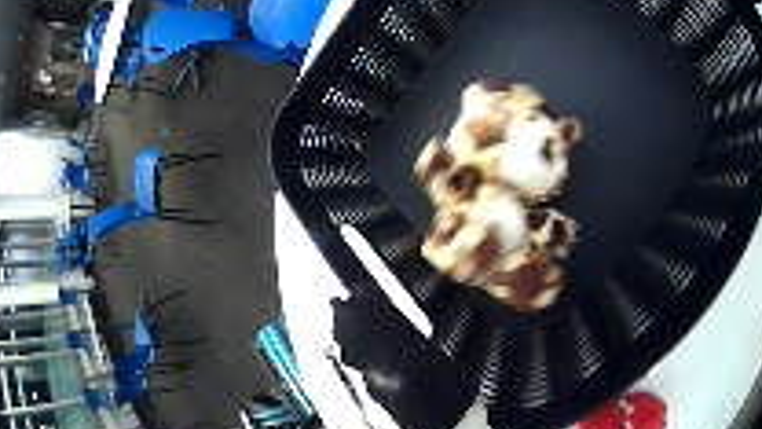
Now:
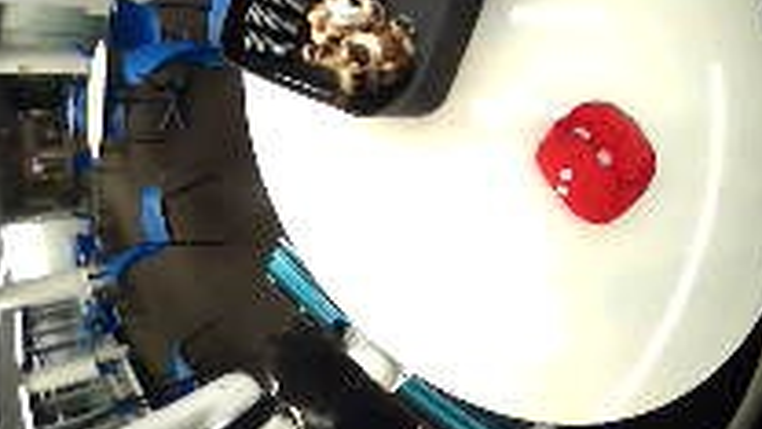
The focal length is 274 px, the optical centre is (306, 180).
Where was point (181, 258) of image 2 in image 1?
[164, 229]
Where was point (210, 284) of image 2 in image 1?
[188, 256]
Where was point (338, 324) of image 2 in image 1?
[313, 419]
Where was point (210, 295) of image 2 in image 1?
[186, 266]
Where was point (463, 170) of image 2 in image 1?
hidden
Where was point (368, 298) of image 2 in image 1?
out of view
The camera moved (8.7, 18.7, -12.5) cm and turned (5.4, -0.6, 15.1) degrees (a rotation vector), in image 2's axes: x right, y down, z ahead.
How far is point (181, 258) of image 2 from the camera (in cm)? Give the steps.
Same point in image 1: (164, 229)
Lens distortion: too large to triangulate
Depth ≈ 267.9 cm
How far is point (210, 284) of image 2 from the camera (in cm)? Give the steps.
Same point in image 1: (188, 256)
Lens distortion: small
With the camera's turn undone = (188, 256) rotated by (-5.4, 0.6, -15.1) degrees = (215, 313)
Parallax in y = 313 - 284 = 29 px
Pixels from centre = 313 - 180 = 133 px
Depth = (focal length * move down - pixels from centre * move ahead) / parallax = (274 * 18.7 - 133 * (-12.5)) / 29 = (5123.8 - (-1662.5)) / 29 = 6786.3 / 29 = 234.0 cm
